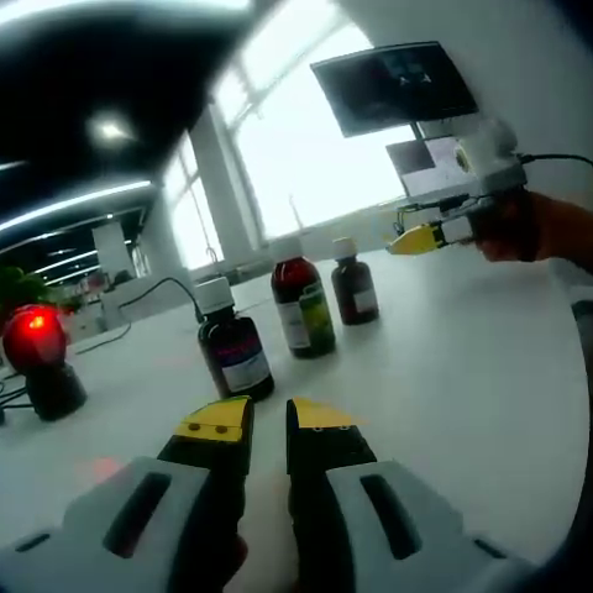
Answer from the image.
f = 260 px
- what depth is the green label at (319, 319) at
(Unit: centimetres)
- 24.8 centimetres.
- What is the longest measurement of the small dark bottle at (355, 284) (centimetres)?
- 10.5 centimetres end to end.
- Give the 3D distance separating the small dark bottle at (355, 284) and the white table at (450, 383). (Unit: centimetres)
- Just about 16.8 centimetres.
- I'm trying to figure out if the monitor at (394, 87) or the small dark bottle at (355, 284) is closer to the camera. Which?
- That's the small dark bottle.
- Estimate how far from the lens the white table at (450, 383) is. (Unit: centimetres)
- Approximately 13.9 centimetres.
